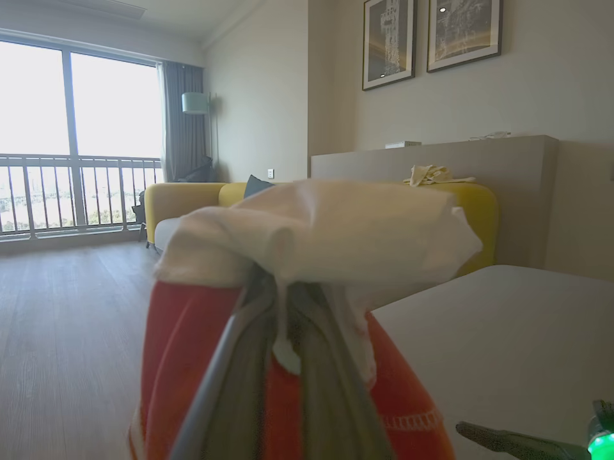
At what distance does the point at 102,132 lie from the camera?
3078mm

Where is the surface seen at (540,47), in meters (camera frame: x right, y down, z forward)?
(1.119, -0.875, 1.488)

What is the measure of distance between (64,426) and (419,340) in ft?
3.243

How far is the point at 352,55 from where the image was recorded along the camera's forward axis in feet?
7.718

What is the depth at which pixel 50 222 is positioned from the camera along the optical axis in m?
2.886

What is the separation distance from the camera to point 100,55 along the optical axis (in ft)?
9.721

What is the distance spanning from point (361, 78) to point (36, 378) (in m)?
2.482

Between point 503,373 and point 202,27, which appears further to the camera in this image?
point 202,27

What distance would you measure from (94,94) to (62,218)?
4.203 ft

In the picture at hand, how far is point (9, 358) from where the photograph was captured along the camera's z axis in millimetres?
1142

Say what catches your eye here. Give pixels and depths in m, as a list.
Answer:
- smooth pale seat (524, 332): 0.651 m
- garment (319, 223): 0.085 m

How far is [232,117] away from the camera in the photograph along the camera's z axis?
10.411 ft

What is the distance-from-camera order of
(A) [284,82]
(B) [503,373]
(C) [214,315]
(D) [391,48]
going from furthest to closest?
(A) [284,82]
(D) [391,48]
(B) [503,373]
(C) [214,315]

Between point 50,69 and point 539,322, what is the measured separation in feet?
12.944

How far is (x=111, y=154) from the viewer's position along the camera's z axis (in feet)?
10.379

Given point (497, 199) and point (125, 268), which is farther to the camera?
point (125, 268)

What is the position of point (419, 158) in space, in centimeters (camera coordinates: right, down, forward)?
(59.2, -38.1, 168.6)

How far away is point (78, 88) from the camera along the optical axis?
9.482 ft
